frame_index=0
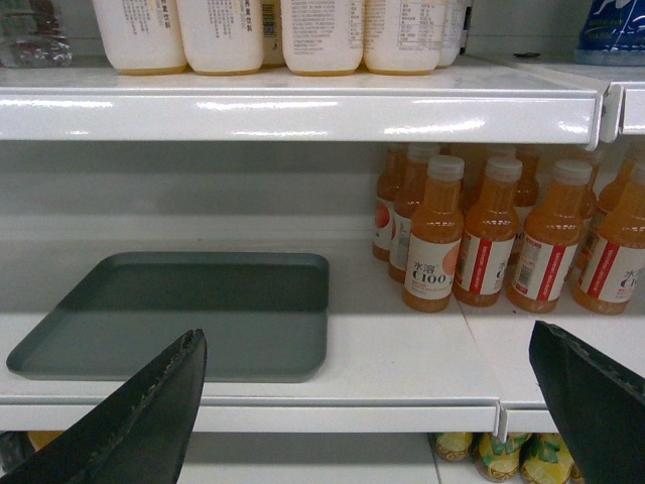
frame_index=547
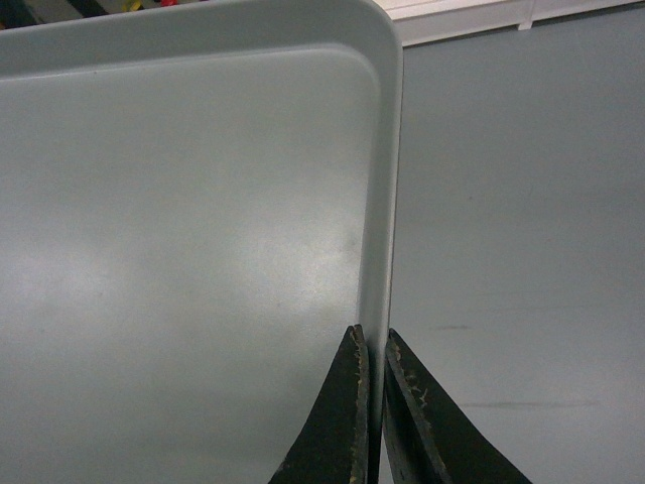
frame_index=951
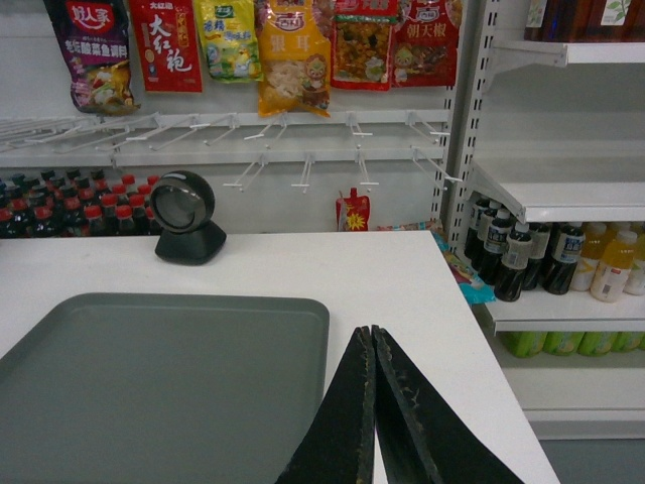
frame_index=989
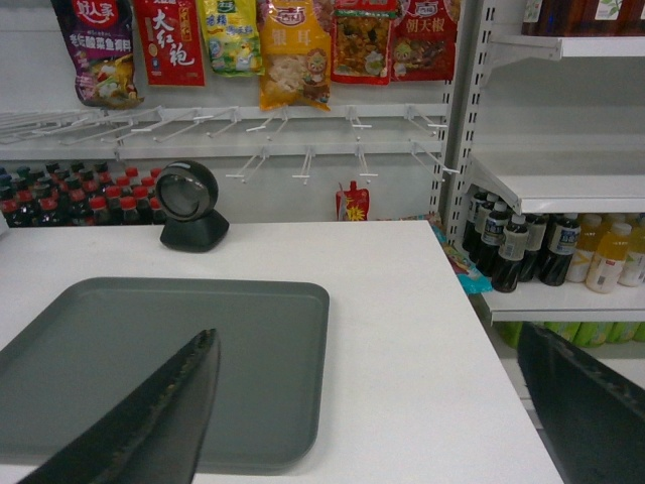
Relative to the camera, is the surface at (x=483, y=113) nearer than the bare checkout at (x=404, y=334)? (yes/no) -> no
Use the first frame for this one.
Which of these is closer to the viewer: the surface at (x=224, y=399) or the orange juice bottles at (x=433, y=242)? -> the surface at (x=224, y=399)
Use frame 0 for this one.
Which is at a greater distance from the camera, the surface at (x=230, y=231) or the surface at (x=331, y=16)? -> the surface at (x=230, y=231)
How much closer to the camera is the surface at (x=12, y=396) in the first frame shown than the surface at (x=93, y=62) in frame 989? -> 54.2 cm
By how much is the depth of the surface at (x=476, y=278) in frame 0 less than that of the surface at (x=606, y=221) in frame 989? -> 48.9 cm
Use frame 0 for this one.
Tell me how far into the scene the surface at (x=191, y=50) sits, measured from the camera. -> 31.6 cm
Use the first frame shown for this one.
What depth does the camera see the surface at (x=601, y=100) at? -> 24.5 cm
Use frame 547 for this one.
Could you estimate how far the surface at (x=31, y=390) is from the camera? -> 11.9 cm
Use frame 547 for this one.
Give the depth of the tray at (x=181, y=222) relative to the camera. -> 12.9 cm
